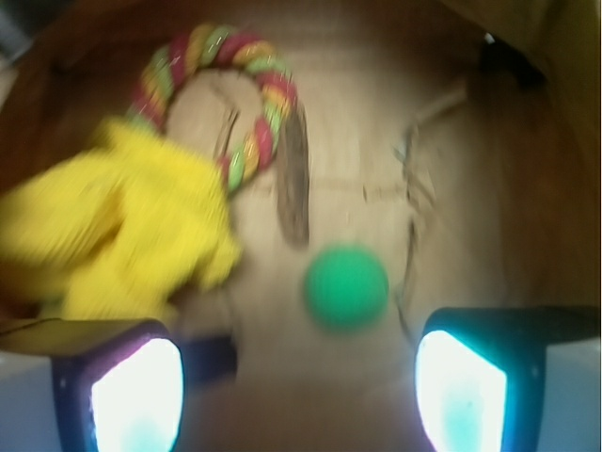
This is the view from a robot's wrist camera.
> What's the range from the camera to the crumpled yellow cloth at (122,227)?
Approximately 11.1 centimeters
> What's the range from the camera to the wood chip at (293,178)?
Approximately 16.2 centimeters
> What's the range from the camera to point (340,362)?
Approximately 16.9 centimeters
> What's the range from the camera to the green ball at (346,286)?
Approximately 14.3 centimeters
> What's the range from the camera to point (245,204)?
Approximately 16.9 centimeters
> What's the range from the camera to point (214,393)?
Approximately 16.6 centimeters
